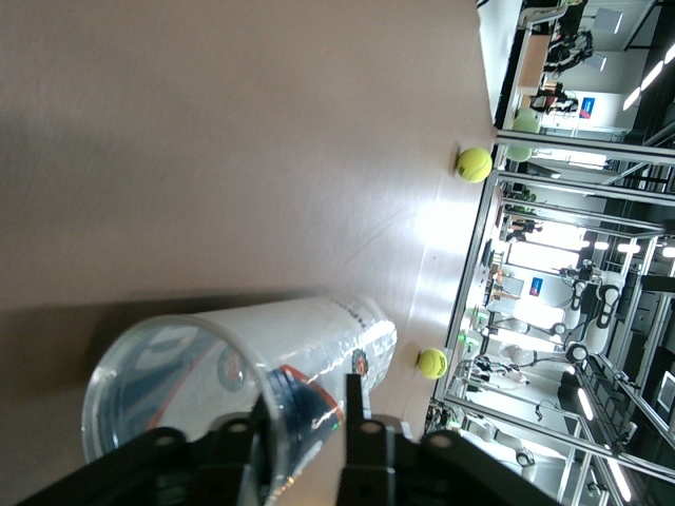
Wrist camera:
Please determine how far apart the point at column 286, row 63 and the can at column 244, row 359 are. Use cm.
16 centimetres.
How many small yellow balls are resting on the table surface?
Two
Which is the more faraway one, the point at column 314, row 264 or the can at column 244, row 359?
The point at column 314, row 264.
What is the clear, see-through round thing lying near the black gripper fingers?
It looks like a clear plastic cup or tube-shaped container with printed graphics on it.
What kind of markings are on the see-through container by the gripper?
Printed blue, red and white graphics
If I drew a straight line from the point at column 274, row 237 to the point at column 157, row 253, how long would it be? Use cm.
9 centimetres.
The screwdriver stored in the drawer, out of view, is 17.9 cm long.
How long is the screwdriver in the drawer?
The screwdriver in the drawer is 17.9 cm long.
